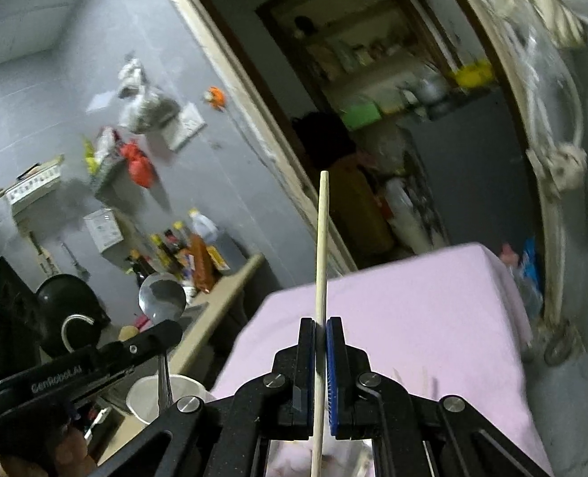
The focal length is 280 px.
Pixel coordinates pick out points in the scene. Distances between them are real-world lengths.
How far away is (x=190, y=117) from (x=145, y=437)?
87.6 cm

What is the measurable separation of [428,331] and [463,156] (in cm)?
85.5

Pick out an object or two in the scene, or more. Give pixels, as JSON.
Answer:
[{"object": "black pan", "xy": [67, 311]}]

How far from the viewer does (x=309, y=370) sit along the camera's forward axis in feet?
0.279

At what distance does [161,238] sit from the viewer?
41.70 inches

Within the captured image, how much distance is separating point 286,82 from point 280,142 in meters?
1.279

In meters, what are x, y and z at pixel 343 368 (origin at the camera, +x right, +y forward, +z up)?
(0.016, 0.084, -0.044)

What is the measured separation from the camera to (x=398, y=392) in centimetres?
6.8

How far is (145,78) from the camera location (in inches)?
28.50

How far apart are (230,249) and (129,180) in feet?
1.852

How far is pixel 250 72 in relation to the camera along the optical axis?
0.732 metres

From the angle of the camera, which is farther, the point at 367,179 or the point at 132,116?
the point at 367,179

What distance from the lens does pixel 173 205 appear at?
964mm

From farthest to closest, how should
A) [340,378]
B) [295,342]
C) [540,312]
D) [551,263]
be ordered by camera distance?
[540,312] → [551,263] → [295,342] → [340,378]

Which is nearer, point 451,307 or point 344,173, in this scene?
point 451,307

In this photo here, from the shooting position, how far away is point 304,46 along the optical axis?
1.612 m

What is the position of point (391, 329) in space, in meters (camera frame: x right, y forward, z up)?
(0.133, 0.344, -0.124)

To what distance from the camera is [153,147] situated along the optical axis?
2.828ft
